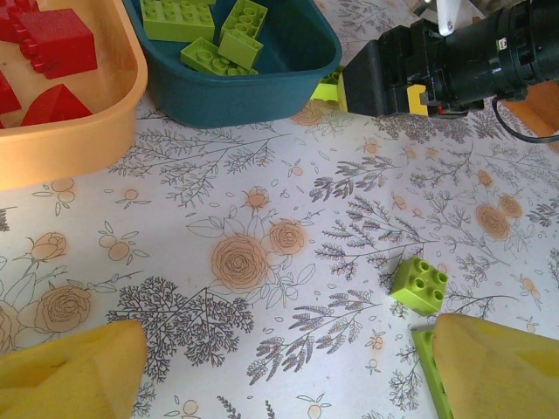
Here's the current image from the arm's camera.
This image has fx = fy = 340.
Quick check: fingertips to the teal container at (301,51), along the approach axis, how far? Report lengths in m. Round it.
about 0.29 meters
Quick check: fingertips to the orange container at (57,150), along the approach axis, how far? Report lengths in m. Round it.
about 0.11 meters
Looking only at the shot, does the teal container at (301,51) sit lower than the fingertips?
no
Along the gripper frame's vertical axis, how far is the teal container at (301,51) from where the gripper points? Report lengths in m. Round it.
up 0.07 meters
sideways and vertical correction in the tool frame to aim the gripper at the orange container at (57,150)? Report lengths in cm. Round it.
left 13 centimeters; up 2 centimeters
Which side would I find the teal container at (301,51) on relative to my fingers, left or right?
right
